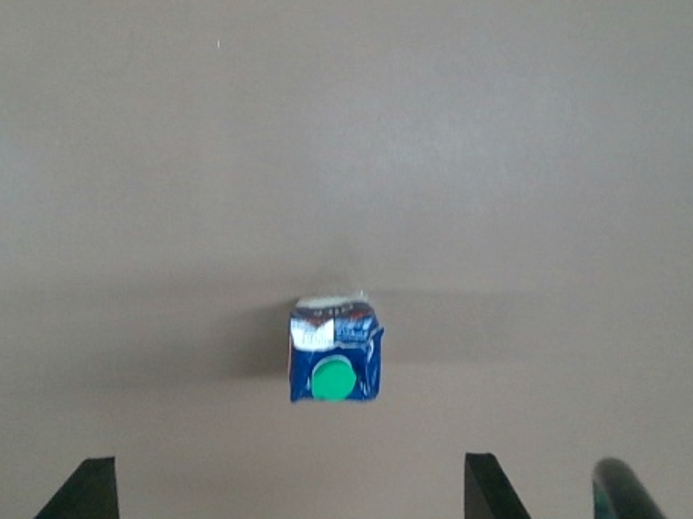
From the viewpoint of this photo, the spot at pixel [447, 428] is 650 millimetres away.
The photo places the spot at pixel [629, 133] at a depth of 620 millimetres.
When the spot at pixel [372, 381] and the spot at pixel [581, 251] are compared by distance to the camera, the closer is the spot at pixel [372, 381].
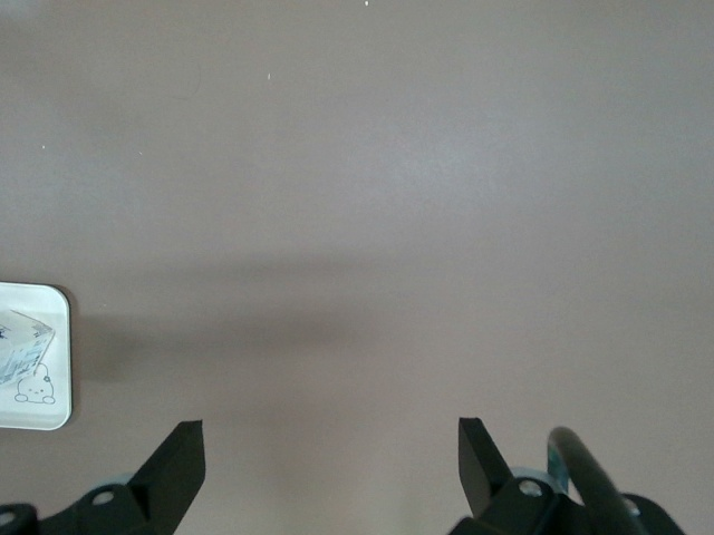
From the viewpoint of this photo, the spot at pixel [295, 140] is 574 millimetres away.
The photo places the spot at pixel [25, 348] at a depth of 566 millimetres.
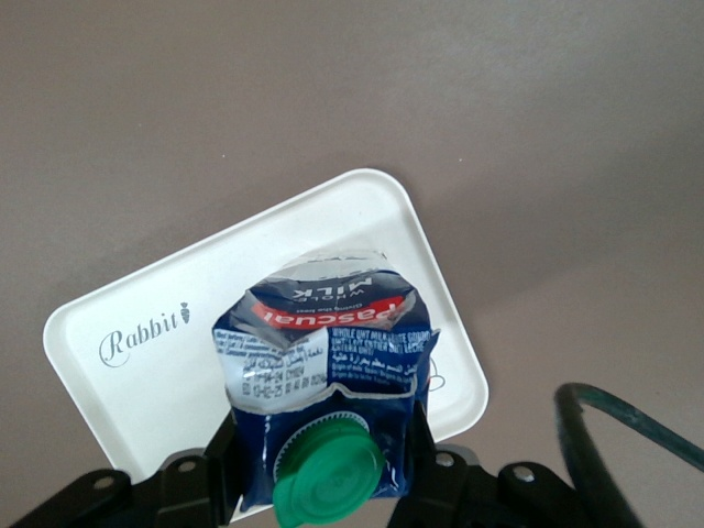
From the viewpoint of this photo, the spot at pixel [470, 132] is 303 millimetres away.
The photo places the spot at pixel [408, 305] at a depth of 146 millimetres.
